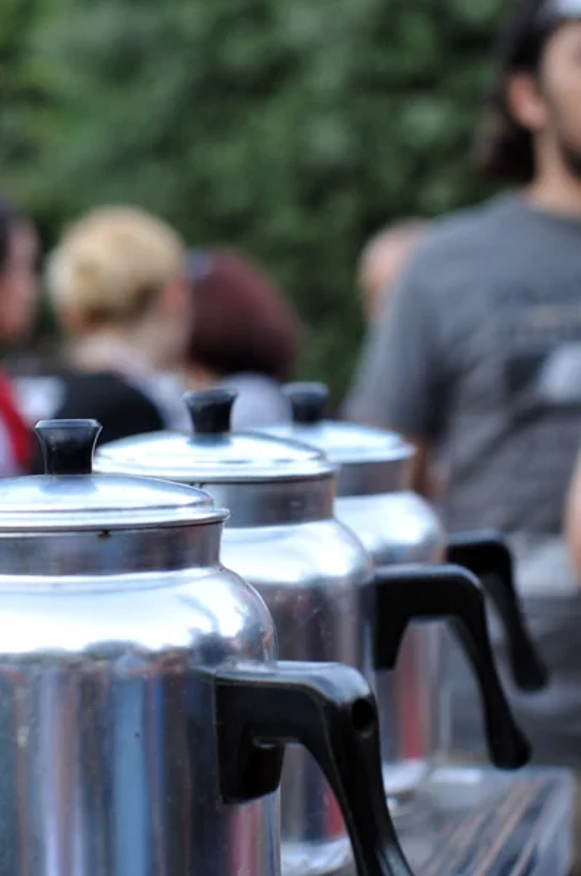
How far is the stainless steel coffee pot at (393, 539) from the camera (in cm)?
218.7
